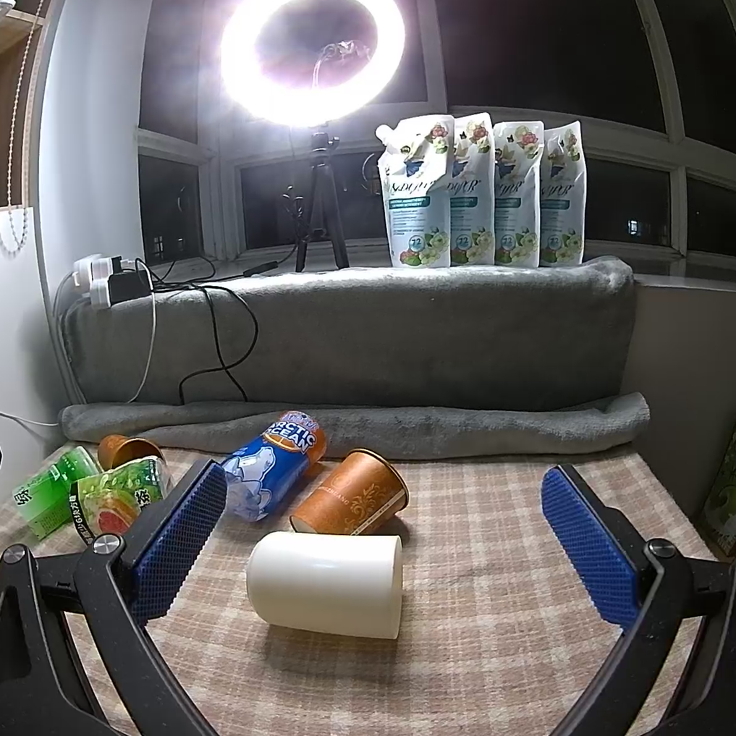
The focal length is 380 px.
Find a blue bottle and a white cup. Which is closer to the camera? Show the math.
Blue bottle: at (271, 473), depth: about 32.9 cm
White cup: at (325, 584), depth: about 19.5 cm
Comparison: 19.5 < 32.9
Closer to the camera: white cup
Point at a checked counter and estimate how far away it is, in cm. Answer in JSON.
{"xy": [478, 646], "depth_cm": 19.4}
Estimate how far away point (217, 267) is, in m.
1.050
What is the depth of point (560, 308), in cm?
40.1
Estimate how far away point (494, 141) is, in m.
0.456
